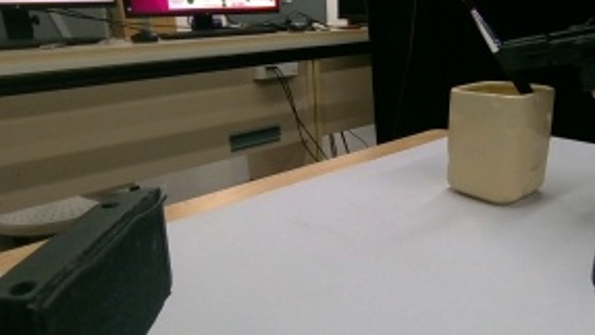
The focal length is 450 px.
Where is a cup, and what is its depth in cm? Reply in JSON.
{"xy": [500, 117], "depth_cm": 41.9}
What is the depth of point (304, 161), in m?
1.86
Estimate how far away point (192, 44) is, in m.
1.38
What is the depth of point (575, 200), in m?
0.46
